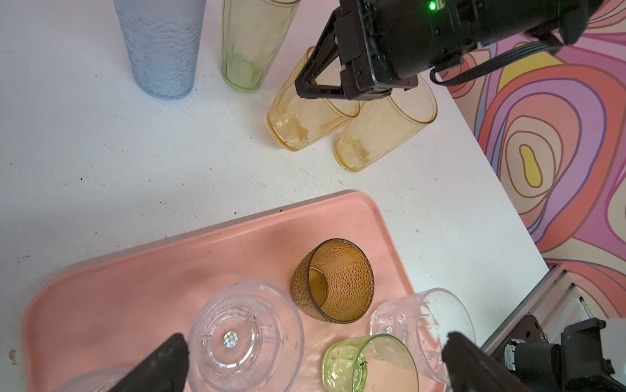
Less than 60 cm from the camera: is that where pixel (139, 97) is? Yep
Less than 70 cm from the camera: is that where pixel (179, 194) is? Yep
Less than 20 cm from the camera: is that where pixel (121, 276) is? Nope
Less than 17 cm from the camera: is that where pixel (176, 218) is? Nope
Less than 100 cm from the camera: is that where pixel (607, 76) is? Yep
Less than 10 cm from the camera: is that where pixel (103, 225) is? Nope
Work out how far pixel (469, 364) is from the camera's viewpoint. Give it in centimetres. The image puts pixel (469, 364) at a depth of 7.5 cm.
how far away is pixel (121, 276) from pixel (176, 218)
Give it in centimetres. Taking depth into account, pixel (176, 218) and pixel (121, 276) are 6.8 cm apart.
